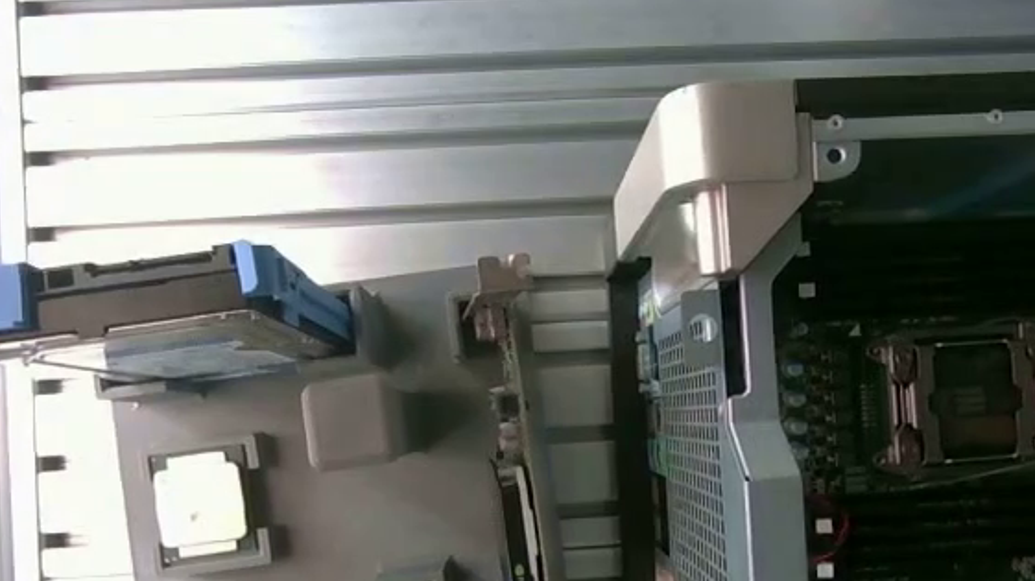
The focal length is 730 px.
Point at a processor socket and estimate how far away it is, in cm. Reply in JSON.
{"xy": [969, 388], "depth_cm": 36.3}
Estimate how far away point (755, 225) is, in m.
0.218
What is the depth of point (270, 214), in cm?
38.1
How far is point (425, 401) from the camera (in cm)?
37.1
